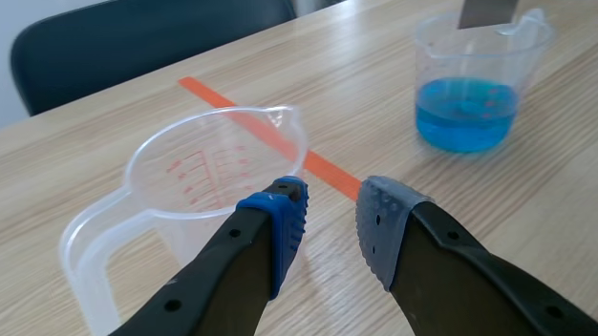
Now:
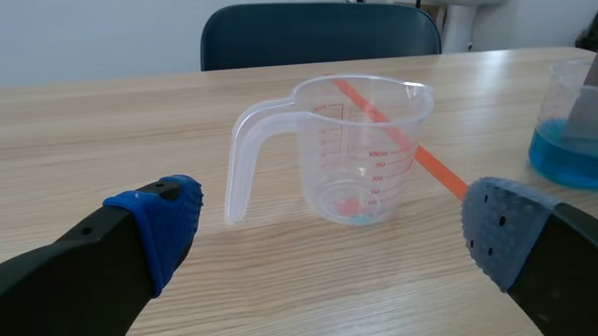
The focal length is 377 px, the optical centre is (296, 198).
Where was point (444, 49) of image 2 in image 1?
out of view
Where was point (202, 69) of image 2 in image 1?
[31, 113]
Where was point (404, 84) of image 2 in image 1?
[266, 111]
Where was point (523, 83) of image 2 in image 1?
[384, 33]
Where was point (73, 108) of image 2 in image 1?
out of view
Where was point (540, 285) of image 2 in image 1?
on the gripper
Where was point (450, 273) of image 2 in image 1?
[385, 320]
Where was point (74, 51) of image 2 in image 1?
out of view
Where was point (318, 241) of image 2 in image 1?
hidden
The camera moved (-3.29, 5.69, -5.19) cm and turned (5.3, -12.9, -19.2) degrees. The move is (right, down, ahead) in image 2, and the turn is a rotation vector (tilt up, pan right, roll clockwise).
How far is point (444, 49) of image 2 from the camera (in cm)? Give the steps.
In image 1: out of view, so can't triangulate
Estimated depth ≈ 226.7 cm
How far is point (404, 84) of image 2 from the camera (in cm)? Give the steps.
In image 1: (266, 111)
Lens distortion: small
With the camera's turn undone = (266, 111) rotated by (-5.3, 12.9, 19.2) degrees = (374, 155)
Shift in y = 155 - 84 = 71 px
Pixels from centre = 155 - 198 = -43 px
Depth = (focal length × move down - pixels from centre × move ahead) / shift = (377 × 5.69 - (-43) × (-5.19)) / 71 = (2145.13 - 223.17) / 71 = 1921.96 / 71 = 27.1 cm
